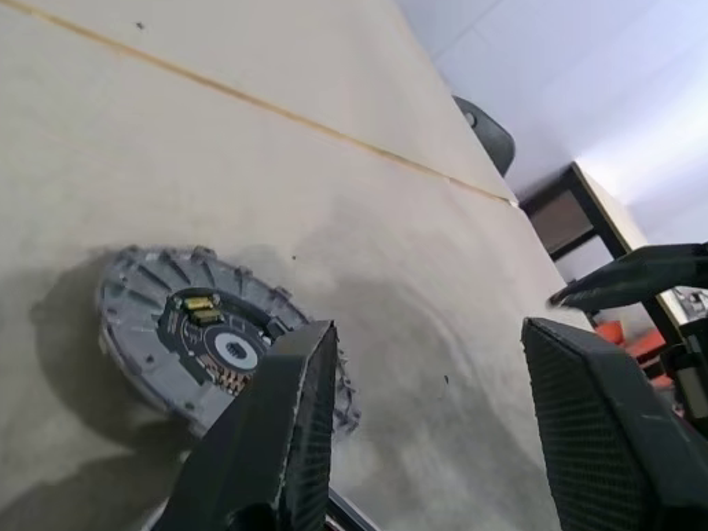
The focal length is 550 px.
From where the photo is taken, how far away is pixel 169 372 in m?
0.14

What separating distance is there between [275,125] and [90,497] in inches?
8.48

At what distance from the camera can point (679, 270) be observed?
0.623 feet

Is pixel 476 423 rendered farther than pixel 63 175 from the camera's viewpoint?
Yes

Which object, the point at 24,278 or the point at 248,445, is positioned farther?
the point at 24,278

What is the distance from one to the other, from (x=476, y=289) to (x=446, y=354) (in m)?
0.11

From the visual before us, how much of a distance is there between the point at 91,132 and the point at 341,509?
150 mm

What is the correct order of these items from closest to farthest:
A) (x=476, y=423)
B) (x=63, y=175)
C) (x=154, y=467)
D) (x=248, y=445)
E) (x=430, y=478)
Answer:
(x=248, y=445), (x=154, y=467), (x=63, y=175), (x=430, y=478), (x=476, y=423)

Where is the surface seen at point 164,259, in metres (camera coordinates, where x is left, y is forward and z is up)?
(0.056, 0.162, 0.002)

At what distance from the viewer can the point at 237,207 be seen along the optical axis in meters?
0.23

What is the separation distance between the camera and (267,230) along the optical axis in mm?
235

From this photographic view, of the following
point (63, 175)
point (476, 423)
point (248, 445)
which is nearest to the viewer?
point (248, 445)

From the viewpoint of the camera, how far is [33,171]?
0.16m

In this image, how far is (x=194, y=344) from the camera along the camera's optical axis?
6.03 inches

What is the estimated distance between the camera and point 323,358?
3.68 inches

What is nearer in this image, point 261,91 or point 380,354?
point 380,354

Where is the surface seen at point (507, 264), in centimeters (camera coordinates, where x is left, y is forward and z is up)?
(-14.3, 49.2, 0.0)

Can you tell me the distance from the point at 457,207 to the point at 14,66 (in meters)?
0.35

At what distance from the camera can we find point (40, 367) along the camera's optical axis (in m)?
0.13

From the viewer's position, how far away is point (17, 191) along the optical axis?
0.509ft

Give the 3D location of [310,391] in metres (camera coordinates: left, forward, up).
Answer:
(0.006, 0.079, -0.019)

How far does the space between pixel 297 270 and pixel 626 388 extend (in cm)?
17.7

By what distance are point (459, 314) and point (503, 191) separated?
1.207ft
